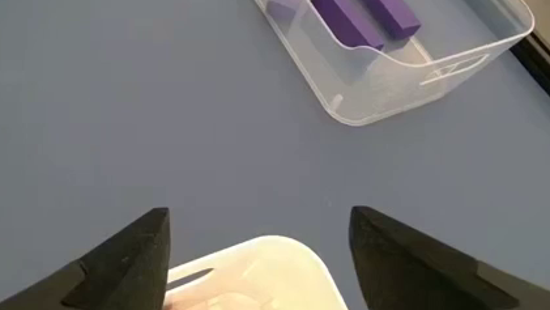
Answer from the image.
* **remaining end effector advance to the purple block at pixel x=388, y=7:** 286 mm.
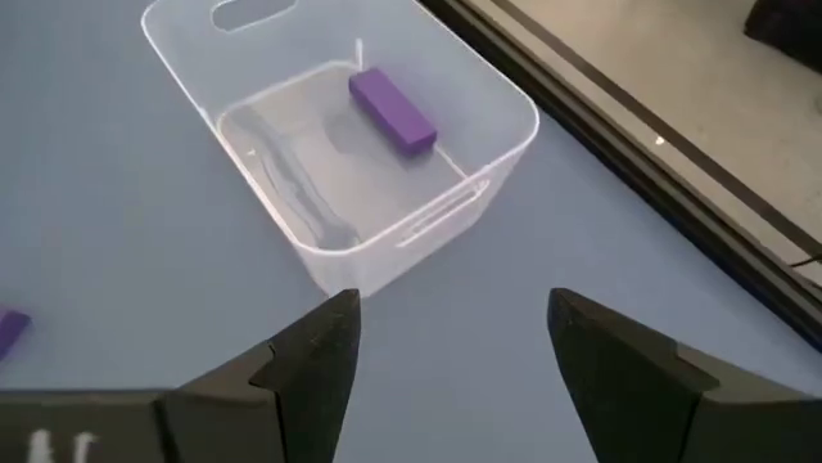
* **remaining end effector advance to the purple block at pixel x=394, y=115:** 195 mm.
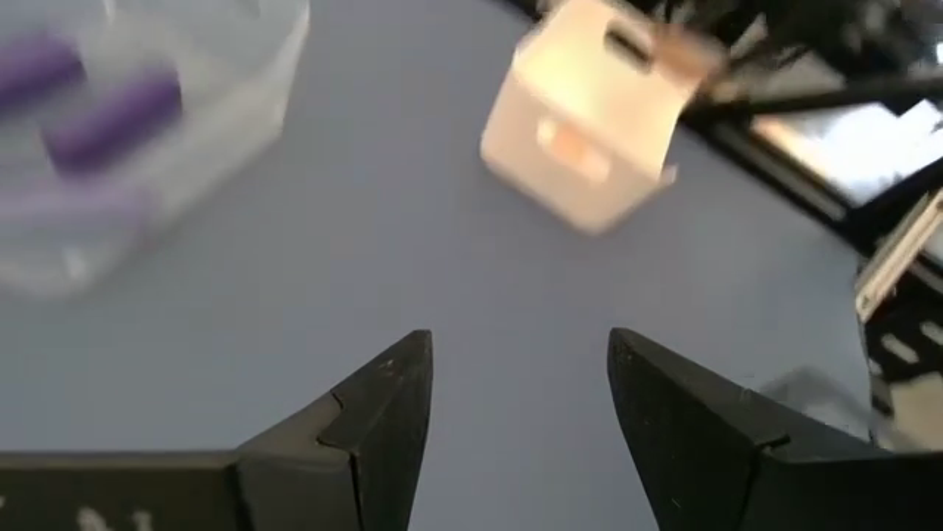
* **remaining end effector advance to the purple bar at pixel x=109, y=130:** 155 mm.
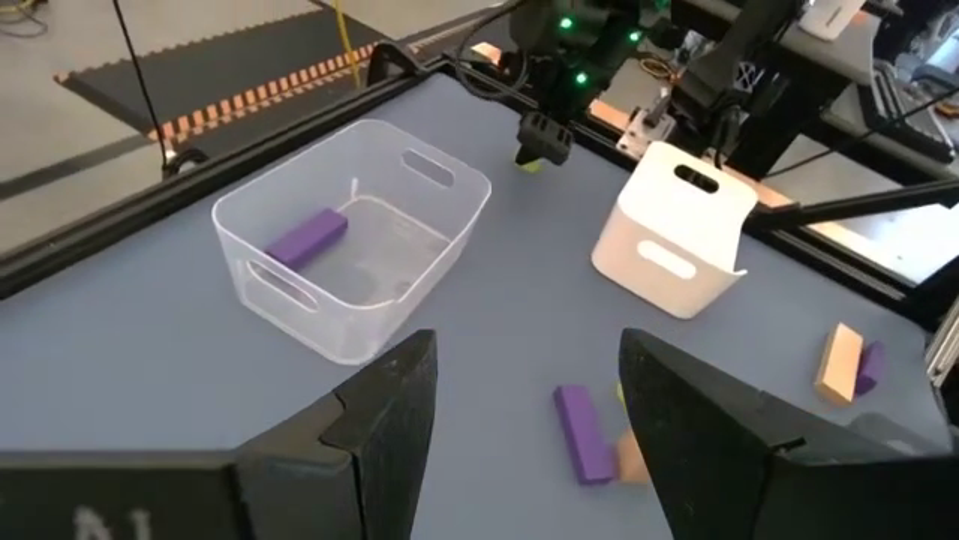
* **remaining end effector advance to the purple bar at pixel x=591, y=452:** 189 mm.
